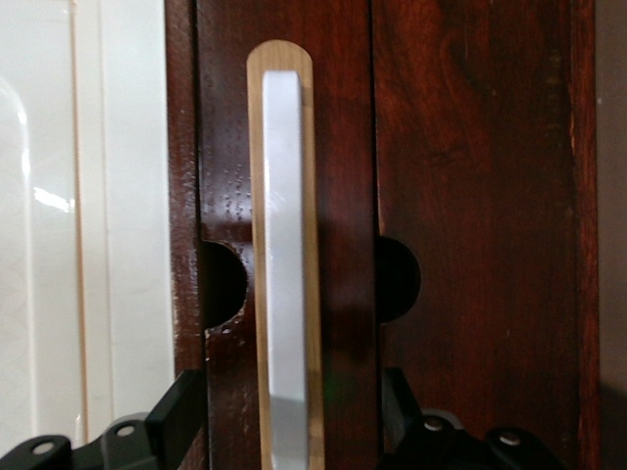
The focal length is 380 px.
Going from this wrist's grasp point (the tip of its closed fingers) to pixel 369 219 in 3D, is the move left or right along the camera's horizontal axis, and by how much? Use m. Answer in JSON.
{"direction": "right", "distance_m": 0.036}

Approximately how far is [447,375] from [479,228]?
0.071 metres

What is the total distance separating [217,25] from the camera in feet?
0.552

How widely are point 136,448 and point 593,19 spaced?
0.247m

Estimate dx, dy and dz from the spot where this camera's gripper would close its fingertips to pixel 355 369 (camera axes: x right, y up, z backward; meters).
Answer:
(0.030, -0.007, -0.011)

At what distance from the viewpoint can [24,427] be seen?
0.569 feet

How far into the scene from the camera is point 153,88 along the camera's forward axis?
6.66 inches

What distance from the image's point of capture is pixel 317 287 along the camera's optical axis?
0.538 ft

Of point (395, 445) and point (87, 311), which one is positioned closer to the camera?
point (395, 445)

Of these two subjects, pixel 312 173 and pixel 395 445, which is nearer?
pixel 395 445

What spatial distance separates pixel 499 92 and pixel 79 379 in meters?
0.234

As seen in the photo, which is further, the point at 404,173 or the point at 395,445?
the point at 404,173

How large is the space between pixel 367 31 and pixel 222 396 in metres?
0.180

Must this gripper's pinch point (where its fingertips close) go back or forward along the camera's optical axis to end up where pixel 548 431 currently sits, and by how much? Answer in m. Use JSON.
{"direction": "forward", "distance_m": 0.019}

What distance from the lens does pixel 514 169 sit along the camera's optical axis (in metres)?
0.177

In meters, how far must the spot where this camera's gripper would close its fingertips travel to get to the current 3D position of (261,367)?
0.014

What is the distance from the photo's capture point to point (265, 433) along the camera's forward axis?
6.50 inches

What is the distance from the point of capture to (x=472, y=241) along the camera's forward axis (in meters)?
0.177

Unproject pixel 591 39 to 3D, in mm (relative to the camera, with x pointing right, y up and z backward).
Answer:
(128, 93, -176)

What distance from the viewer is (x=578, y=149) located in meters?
0.178

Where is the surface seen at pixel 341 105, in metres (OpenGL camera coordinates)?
(0.011, 0.061, -0.171)

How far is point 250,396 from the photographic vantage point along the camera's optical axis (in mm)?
176

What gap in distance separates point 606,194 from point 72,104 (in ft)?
0.805

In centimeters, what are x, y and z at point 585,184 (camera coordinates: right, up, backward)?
(12.8, 2.6, -17.9)

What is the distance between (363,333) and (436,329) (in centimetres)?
3.4
